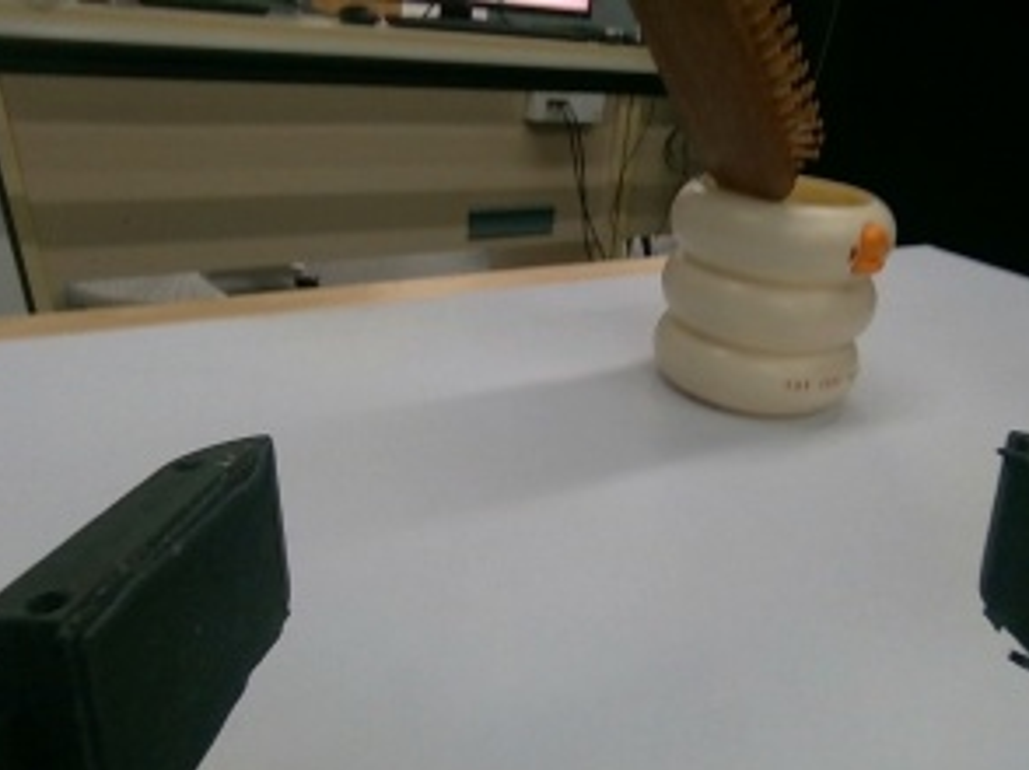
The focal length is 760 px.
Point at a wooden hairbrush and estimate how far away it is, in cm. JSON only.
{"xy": [722, 43], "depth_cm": 28.3}
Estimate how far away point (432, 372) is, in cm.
37.9
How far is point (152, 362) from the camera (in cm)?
36.1
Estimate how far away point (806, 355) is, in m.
0.35
